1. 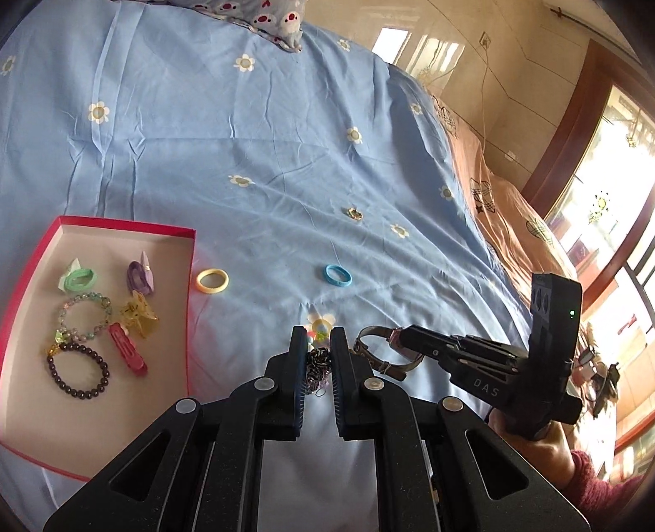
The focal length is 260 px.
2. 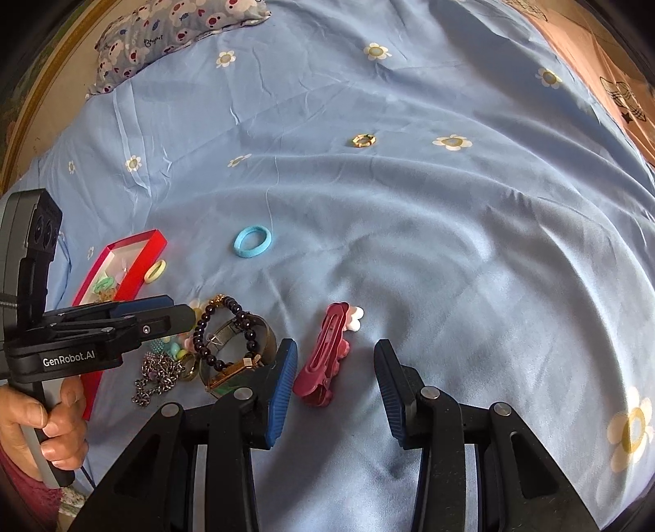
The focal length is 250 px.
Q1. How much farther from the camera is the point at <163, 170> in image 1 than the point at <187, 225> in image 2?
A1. 0.057 m

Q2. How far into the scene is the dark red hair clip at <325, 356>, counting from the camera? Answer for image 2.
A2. 0.122 m

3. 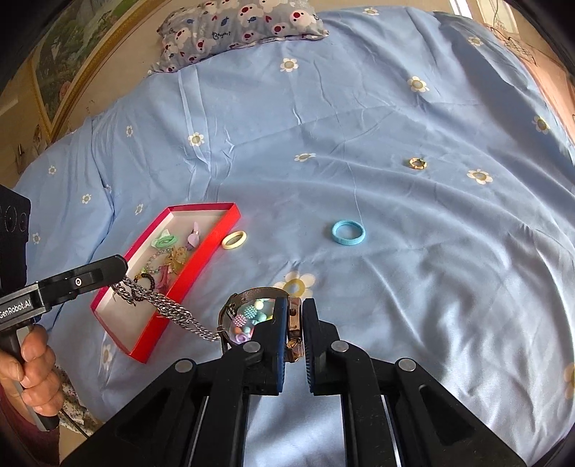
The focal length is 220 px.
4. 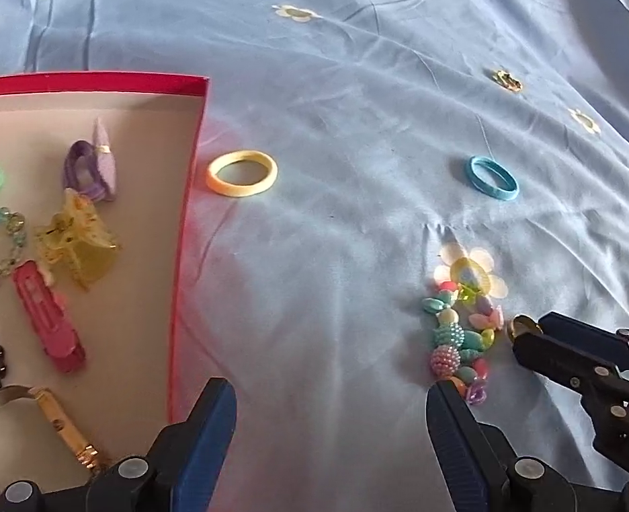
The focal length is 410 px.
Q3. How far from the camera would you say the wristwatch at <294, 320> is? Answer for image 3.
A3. 0.113 m

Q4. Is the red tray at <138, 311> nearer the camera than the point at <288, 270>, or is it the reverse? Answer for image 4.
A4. the red tray at <138, 311>

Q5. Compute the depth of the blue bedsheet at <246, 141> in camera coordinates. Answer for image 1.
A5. 0.466 m

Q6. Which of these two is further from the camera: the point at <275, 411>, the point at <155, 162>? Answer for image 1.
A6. the point at <155, 162>

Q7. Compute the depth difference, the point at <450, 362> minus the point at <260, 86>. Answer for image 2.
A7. -0.274 m

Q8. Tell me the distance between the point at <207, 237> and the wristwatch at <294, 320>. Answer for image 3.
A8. 0.234 m

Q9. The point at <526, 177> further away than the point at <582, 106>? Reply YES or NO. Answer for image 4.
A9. NO

